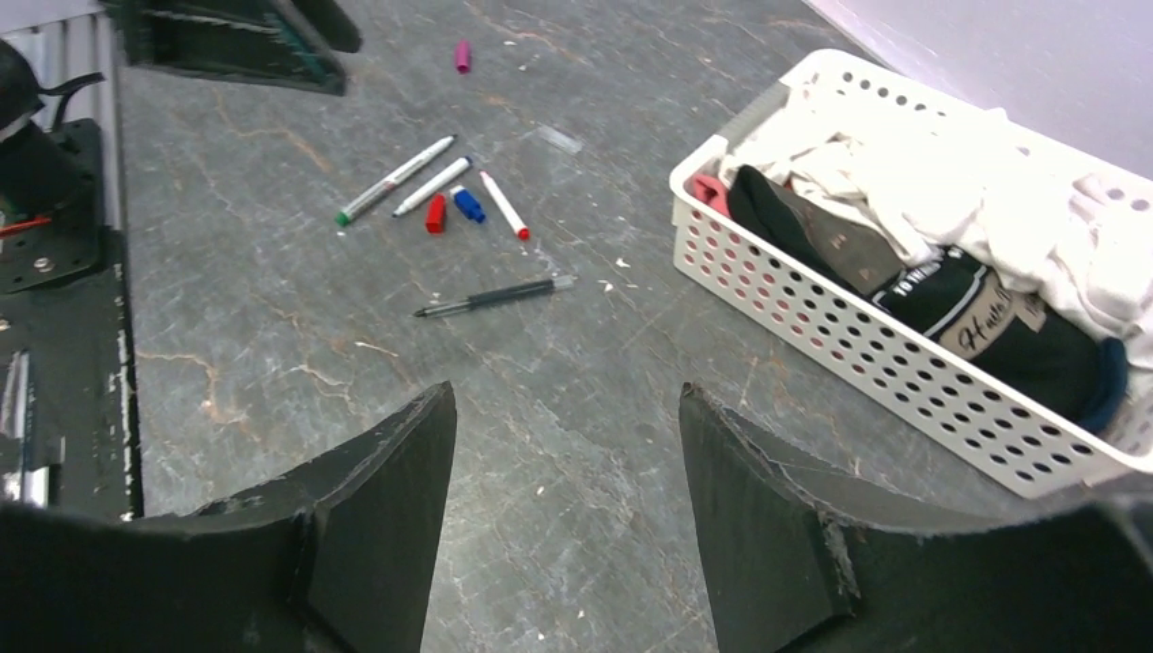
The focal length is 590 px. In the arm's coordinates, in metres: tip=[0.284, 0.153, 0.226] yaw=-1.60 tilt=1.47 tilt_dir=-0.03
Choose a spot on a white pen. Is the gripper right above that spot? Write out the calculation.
White pen: pixel (422, 159)
Going straight down, the gripper lands at: (568, 569)
Error right in the picture ≈ -0.130 m
Error up in the picture ≈ 0.333 m
Picture right, in the arm's axes = (cos(yaw), sin(yaw)) = (cos(-1.60), sin(-1.60)) = (-0.029, -1.000)
Picture up, in the arm's axes = (-sin(yaw), cos(yaw)) = (1.000, -0.029)
Move = error right · picture right + error up · picture up = -0.130 · (-0.029, -1.000) + 0.333 · (1.000, -0.029) = (0.337, 0.120) m
Target = tip + move = (0.284, 0.153) + (0.337, 0.120) = (0.621, 0.273) m
Distance to move = √(0.337² + 0.120²) = 0.358 m
Lined up (within 0.02 m)? 0.358 ≥ 0.02, so no
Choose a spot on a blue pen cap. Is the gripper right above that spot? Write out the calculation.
Blue pen cap: pixel (467, 203)
Going straight down, the gripper lands at: (568, 569)
Error right in the picture ≈ -0.084 m
Error up in the picture ≈ 0.275 m
Picture right, in the arm's axes = (cos(yaw), sin(yaw)) = (cos(-1.60), sin(-1.60)) = (-0.029, -1.000)
Picture up, in the arm's axes = (-sin(yaw), cos(yaw)) = (1.000, -0.029)
Move = error right · picture right + error up · picture up = -0.084 · (-0.029, -1.000) + 0.275 · (1.000, -0.029) = (0.277, 0.076) m
Target = tip + move = (0.284, 0.153) + (0.277, 0.076) = (0.561, 0.229) m
Distance to move = √(0.277² + 0.076²) = 0.287 m
Lined up (within 0.02 m)? 0.287 ≥ 0.02, so no
